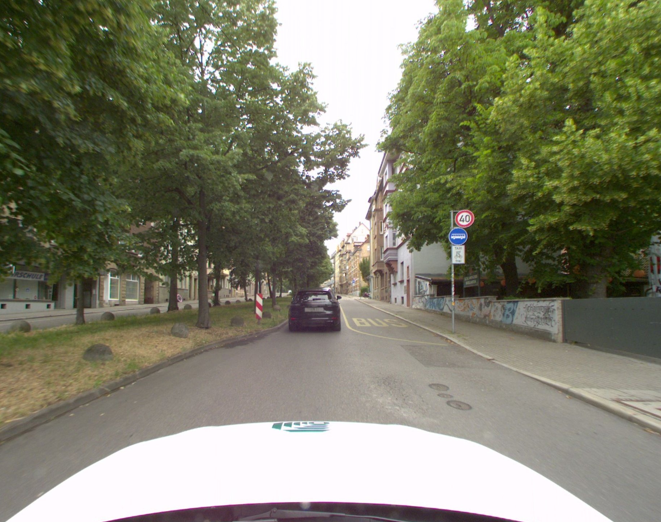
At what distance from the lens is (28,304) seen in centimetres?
2001

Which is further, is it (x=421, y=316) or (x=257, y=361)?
(x=421, y=316)

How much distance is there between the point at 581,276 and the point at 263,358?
10817mm

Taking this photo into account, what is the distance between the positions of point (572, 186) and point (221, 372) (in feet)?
32.0

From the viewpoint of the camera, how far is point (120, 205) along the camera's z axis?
607 centimetres

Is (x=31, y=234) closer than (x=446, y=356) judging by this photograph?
Yes

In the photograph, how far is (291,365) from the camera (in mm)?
7114

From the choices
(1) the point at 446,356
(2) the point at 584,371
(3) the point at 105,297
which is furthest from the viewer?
(3) the point at 105,297

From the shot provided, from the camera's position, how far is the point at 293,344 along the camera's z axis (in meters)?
9.92

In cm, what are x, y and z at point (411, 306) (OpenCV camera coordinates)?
(618, 360, 2813)

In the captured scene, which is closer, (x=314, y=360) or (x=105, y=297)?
(x=314, y=360)

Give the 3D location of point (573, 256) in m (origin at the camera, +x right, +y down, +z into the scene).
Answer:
(7.20, -0.07, 11.41)

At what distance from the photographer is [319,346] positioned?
9.34 meters

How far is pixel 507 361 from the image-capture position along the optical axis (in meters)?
8.07

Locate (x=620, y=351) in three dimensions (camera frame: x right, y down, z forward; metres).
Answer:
(6.77, 2.15, 8.88)

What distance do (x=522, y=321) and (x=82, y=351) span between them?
41.0 ft

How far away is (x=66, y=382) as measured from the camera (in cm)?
471

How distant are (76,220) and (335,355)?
6.07 metres

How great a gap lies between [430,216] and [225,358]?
11241 millimetres

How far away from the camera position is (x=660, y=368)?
6845mm

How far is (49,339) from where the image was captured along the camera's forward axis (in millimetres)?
7394

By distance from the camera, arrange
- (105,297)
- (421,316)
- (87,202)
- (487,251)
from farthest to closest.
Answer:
(105,297) → (421,316) → (487,251) → (87,202)

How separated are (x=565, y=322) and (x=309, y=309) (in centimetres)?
741
